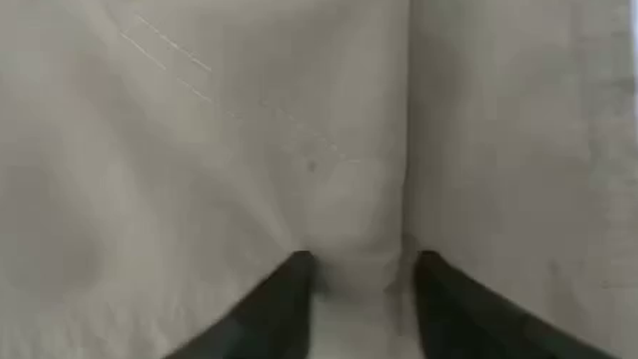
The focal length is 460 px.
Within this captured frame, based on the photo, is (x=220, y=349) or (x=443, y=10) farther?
(x=443, y=10)

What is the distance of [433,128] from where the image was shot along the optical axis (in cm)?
12.0

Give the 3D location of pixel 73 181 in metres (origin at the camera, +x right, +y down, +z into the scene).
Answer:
(-0.071, 0.001, 0.133)

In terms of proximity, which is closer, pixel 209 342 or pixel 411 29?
pixel 209 342

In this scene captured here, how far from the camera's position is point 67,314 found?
0.132 m

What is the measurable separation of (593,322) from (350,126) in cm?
7.9

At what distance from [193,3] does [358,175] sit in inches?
2.49

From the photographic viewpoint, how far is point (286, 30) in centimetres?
12.2

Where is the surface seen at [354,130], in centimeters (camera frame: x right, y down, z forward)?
(0.9, -1.3, 12.2)

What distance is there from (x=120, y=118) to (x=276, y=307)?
82 millimetres

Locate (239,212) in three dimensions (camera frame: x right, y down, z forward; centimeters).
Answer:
(-2.2, 0.9, 12.6)

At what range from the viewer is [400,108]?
0.122 meters

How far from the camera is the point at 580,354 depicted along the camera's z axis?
0.199 feet

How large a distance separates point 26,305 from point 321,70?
0.109 m

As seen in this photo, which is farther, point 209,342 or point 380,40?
point 380,40

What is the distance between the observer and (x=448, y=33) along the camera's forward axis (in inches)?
4.76

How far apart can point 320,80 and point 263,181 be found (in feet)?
0.101

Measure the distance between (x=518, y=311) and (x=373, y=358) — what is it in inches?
2.42

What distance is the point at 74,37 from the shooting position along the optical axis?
12.9 centimetres

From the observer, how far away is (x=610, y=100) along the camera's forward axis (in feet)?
0.364

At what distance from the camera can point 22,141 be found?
0.436 feet
